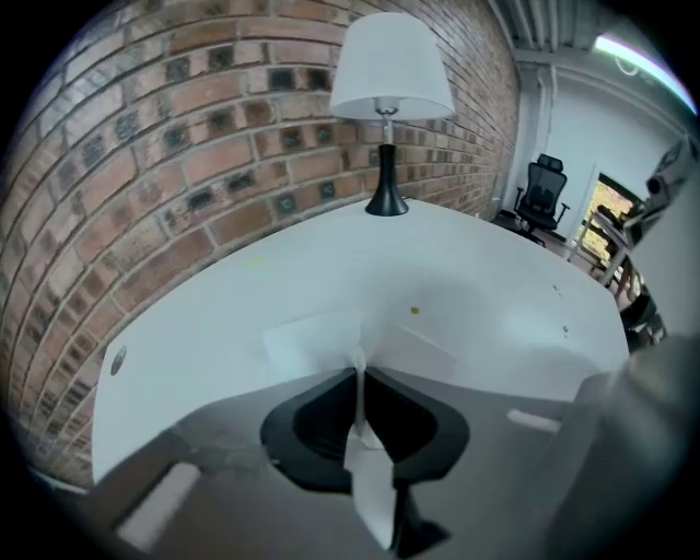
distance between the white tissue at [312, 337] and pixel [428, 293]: 122 millimetres.
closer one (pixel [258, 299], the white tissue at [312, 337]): The white tissue at [312, 337].
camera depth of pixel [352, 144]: 315 millimetres.
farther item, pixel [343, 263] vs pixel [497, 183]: Pixel [497, 183].
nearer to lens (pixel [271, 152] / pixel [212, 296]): Pixel [212, 296].
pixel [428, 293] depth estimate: 164 millimetres.
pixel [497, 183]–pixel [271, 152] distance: 2212 millimetres.
